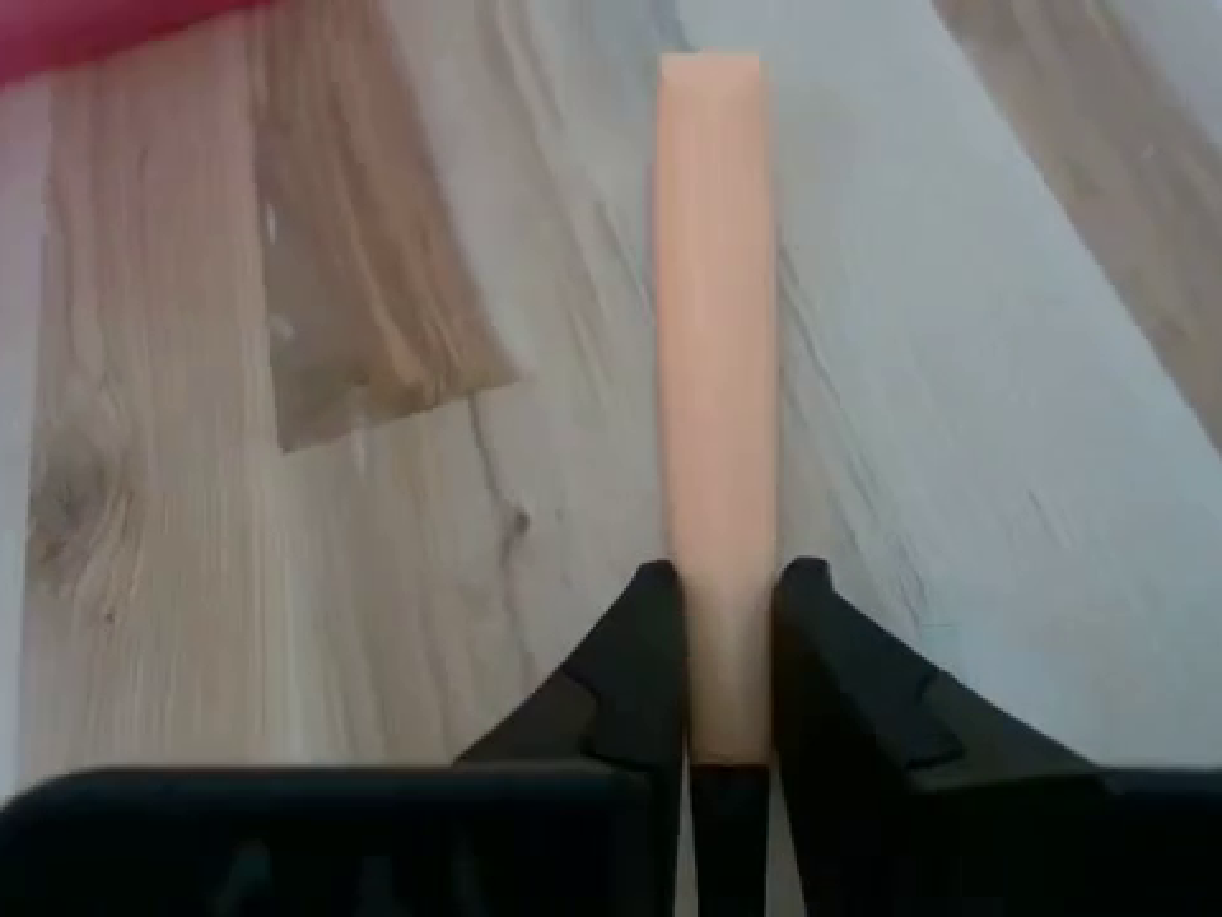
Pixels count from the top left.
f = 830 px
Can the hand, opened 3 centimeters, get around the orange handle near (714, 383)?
Yes
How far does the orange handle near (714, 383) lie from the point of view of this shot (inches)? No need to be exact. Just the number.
4
